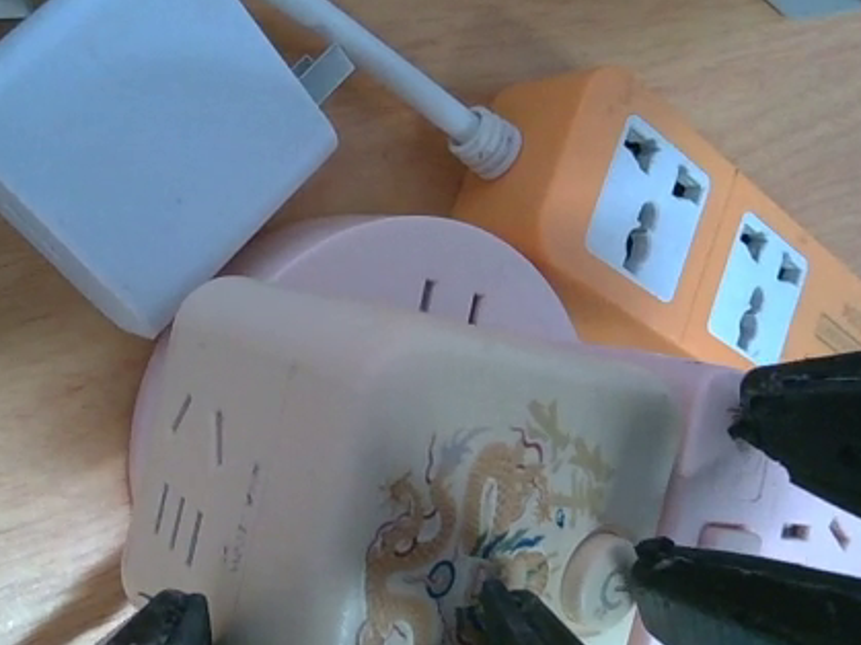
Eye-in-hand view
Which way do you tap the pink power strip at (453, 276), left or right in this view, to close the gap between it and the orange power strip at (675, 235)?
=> right
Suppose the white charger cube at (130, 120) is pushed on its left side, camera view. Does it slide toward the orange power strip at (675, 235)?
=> yes
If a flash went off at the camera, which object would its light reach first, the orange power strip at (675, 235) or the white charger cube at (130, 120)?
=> the white charger cube
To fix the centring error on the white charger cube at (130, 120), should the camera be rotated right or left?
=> left
